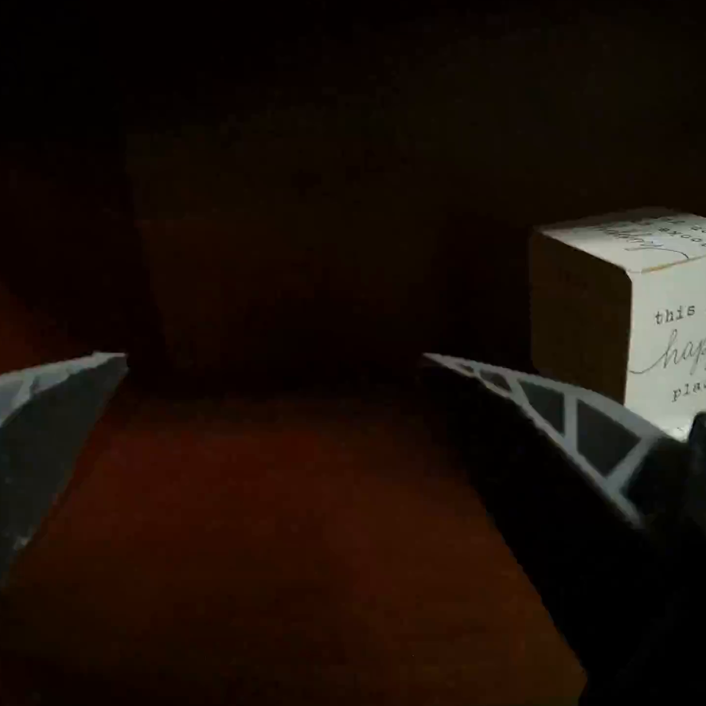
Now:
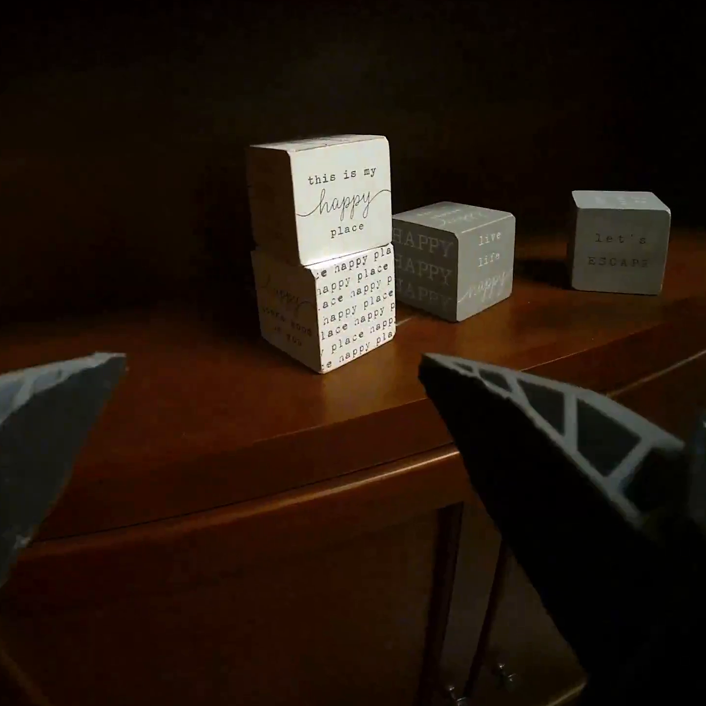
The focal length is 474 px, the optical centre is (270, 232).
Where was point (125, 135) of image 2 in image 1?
[347, 181]
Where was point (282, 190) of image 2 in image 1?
[603, 322]
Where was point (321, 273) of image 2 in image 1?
hidden
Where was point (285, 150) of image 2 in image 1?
[622, 267]
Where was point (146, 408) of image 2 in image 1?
[363, 597]
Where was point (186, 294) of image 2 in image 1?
[415, 382]
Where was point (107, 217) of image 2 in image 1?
[322, 277]
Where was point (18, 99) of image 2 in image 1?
[226, 142]
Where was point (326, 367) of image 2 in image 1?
hidden
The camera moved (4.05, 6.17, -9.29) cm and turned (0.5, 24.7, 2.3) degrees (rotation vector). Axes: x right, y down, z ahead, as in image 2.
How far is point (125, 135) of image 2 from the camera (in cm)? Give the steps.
Same point in image 1: (347, 181)
Lens distortion: small
Corrected for the turn = (347, 181) rotated by (-0.5, -24.7, -2.3) degrees = (137, 185)
Shift in y = 185 - 135 = 50 px
Pixels from centre = 185 - 232 = -47 px
Depth = (focal length * move down - pixels from centre * move ahead) / shift = (474 * 6.17 - (-47) * (-9.29)) / 50 = (2924.58 - 436.63) / 50 = 2487.95 / 50 = 49.8 cm
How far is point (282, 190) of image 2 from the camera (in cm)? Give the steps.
Same point in image 1: (603, 322)
Lens distortion: too large to triangulate
Depth by eye: about 30.3 cm
